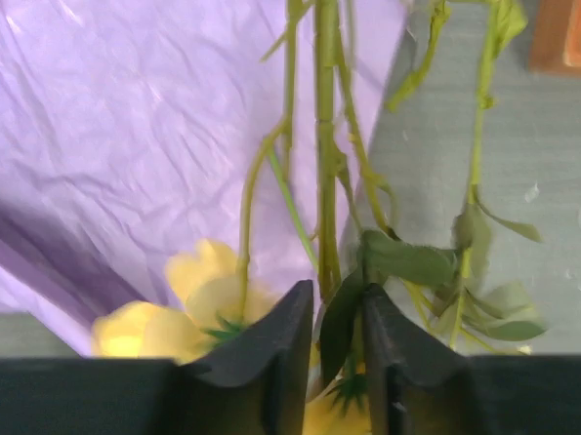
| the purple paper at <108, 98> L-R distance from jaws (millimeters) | left by 152 |
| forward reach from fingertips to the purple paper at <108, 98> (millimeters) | 168 |
